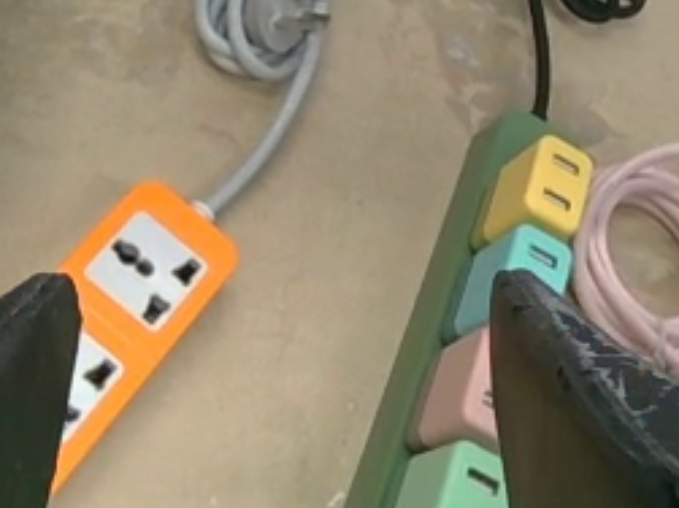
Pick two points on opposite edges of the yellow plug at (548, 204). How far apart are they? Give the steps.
True size ≈ 3.7 cm
Edges: (495, 185), (579, 215)
Apparent size = √((579 − 495)² + (215 − 185)²) = 89 px
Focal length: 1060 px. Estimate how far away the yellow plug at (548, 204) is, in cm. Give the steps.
Distance from the camera = focal length × true size ÷ apparent size = 1060 × 3.7 ÷ 89 = 44.1 cm
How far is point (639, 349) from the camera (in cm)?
47.8
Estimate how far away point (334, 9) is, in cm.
50.9
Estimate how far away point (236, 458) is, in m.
0.39
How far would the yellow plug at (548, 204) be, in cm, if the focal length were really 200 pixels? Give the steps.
Distance from the camera = focal length × true size ÷ apparent size = 200 × 3.7 ÷ 89 = 8.3 cm
